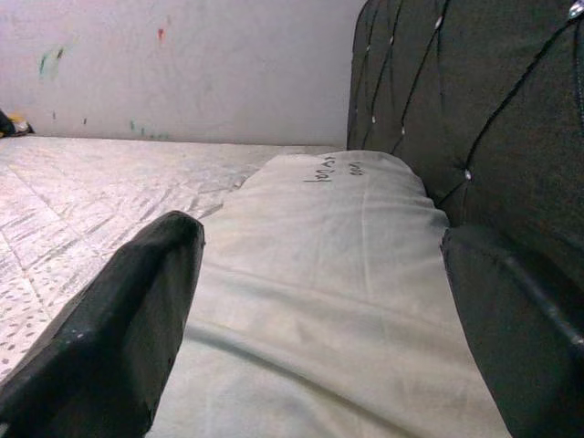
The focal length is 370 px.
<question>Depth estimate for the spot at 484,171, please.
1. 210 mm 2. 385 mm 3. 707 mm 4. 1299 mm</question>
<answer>2</answer>
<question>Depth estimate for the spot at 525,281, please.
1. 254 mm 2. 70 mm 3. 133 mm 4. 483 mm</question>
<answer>2</answer>
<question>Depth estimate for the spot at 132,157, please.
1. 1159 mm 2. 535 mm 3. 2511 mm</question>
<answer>1</answer>
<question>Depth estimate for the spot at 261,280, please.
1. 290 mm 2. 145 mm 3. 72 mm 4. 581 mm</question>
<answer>1</answer>
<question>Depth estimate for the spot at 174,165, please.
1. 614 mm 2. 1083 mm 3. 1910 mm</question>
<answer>2</answer>
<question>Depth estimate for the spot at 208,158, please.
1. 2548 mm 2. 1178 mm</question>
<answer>2</answer>
